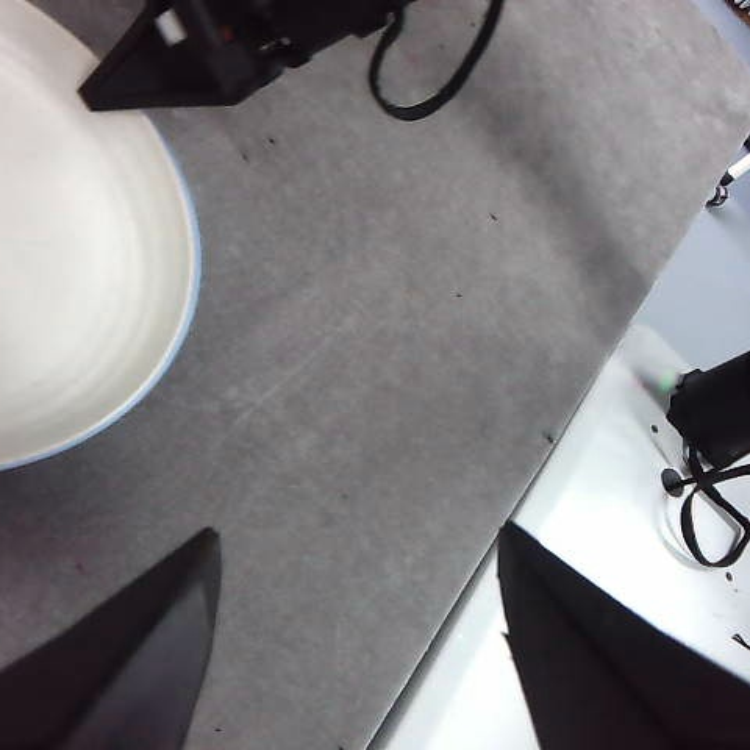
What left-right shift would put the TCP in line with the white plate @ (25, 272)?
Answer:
Left 13.9 cm.
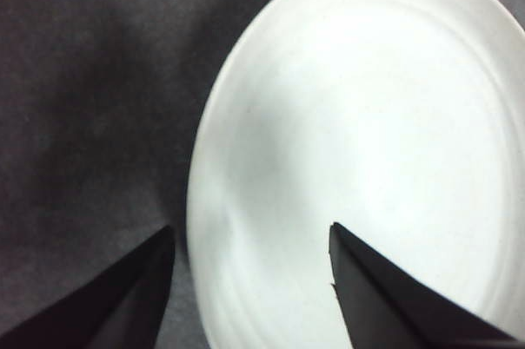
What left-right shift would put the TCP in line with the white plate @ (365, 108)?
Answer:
Right 5.3 cm.
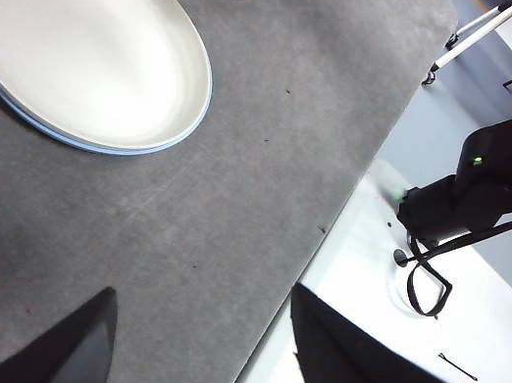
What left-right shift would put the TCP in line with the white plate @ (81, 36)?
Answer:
Left 10.8 cm.
